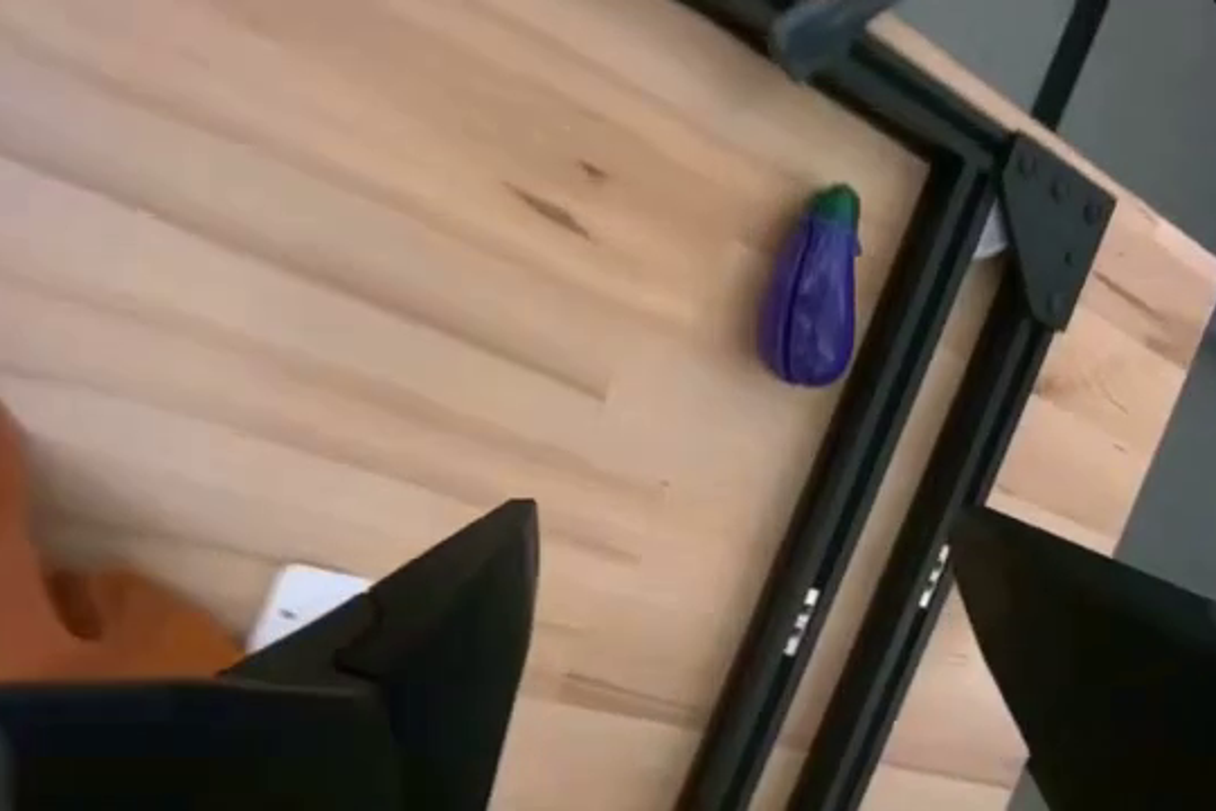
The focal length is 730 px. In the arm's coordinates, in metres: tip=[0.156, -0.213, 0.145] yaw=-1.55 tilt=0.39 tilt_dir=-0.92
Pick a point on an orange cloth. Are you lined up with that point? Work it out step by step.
Orange cloth: at (55, 627)
Where the gripper would land: (557, 403)
Error right in the image: about -0.137 m
Error up in the image: about -0.046 m
Image right, in the arm's axes = (cos(yaw), sin(yaw)) = (cos(-1.55), sin(-1.55)) = (0.021, -1.000)
Image up, in the arm's axes = (-sin(yaw), cos(yaw)) = (1.000, 0.021)
Move = error right * image right + error up * image up = -0.137 * (0.021, -1.000) + (-0.046) * (1.000, 0.021) = (-0.049, 0.136) m
New position = tip + move = (0.156, -0.213) + (-0.049, 0.136) = (0.107, -0.077) m
Length of the move = sqrt((-0.049)^2 + 0.136^2) = 0.145 m
Lined up (within 0.02 m)? 0.145 >= 0.02, so no
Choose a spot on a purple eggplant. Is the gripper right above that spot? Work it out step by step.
Purple eggplant: at (809, 318)
Where the gripper would land: (557, 403)
Error right in the image: about 0.088 m
Error up in the image: about 0.031 m
Image right, in the arm's axes = (cos(yaw), sin(yaw)) = (cos(-1.55), sin(-1.55)) = (0.021, -1.000)
Image up, in the arm's axes = (-sin(yaw), cos(yaw)) = (1.000, 0.021)
Move = error right * image right + error up * image up = 0.088 * (0.021, -1.000) + 0.031 * (1.000, 0.021) = (0.033, -0.087) m
New position = tip + move = (0.156, -0.213) + (0.033, -0.087) = (0.189, -0.300) m
Length of the move = sqrt(0.033^2 + (-0.087)^2) = 0.093 m
Lined up (within 0.02 m)? 0.093 >= 0.02, so no
